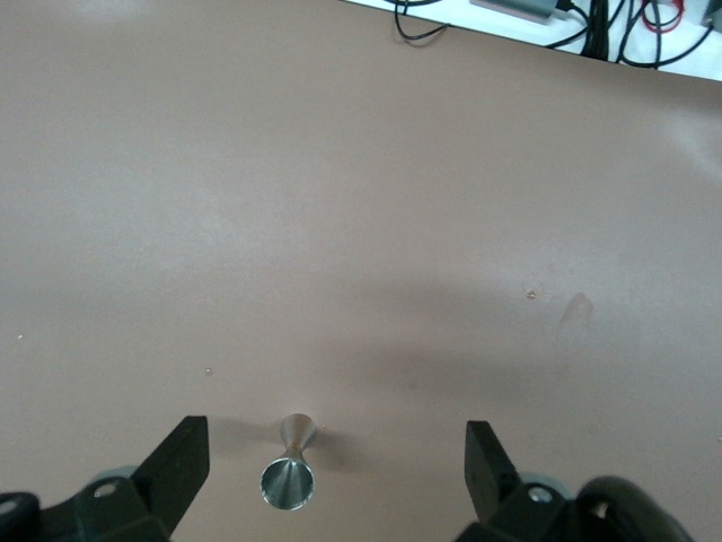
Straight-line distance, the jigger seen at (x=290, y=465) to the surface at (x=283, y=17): 46.6 centimeters.
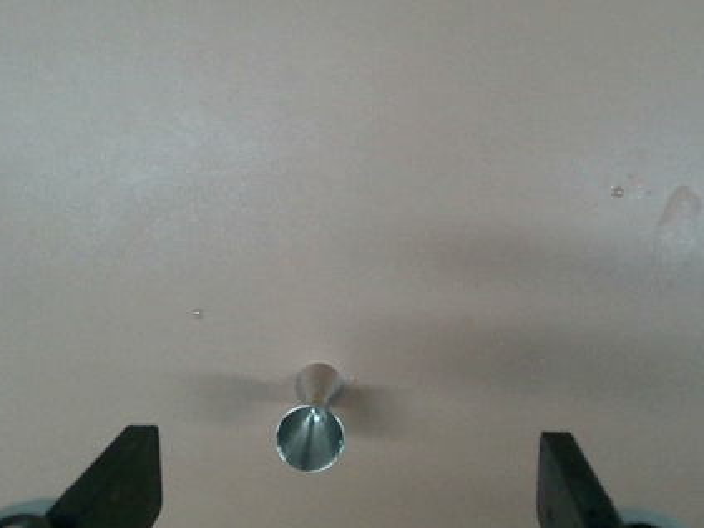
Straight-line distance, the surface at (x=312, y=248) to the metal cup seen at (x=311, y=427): 15.8 centimeters.
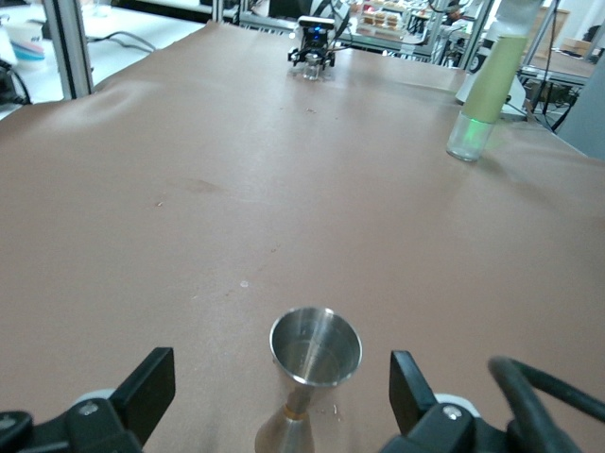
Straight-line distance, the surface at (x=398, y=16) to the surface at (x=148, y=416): 276.2 centimeters.
